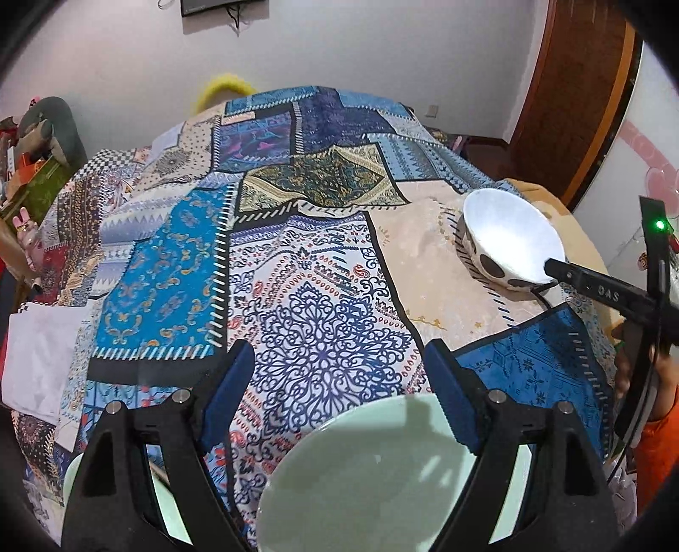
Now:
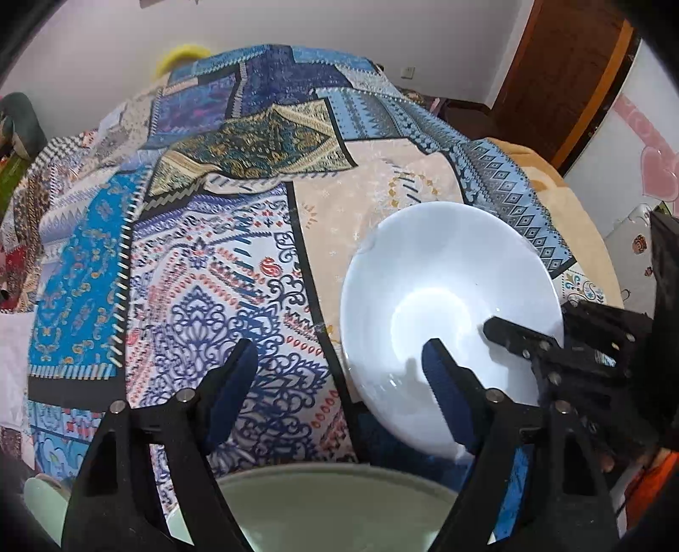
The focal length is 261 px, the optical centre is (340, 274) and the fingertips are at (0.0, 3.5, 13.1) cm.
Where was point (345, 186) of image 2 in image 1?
[407, 217]
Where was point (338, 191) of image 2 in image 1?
[402, 220]
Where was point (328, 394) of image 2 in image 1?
[413, 352]
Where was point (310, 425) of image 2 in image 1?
[401, 374]
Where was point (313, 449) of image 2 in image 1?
[402, 392]
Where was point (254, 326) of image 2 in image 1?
[354, 310]
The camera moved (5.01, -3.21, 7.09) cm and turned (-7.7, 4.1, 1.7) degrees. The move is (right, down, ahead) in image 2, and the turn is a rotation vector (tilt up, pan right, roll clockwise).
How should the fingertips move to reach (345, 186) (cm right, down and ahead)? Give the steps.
In image 1: (407, 217)
Lens distortion: too large to triangulate
Estimated depth ≈ 21.5 cm
Right of the camera ≈ 0.5 cm
Down from the camera ≈ -7.5 cm
Offset = (right, down, depth) - fingertips = (0.5, -7.5, 21.5) - (0.0, 3.5, 13.1) = (0.5, -11.0, 8.4) cm
Would closing now pinch that exact spot? no
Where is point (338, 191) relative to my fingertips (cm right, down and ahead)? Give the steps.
In image 1: (402, 220)
Lens distortion: too large to triangulate
Estimated depth ≈ 21.2 cm
Right of the camera ≈ -0.1 cm
Down from the camera ≈ -7.0 cm
Offset = (right, down, depth) - fingertips = (-0.1, -7.0, 21.2) - (0.0, 3.5, 13.1) = (-0.1, -10.5, 8.1) cm
Would closing now pinch that exact spot? no
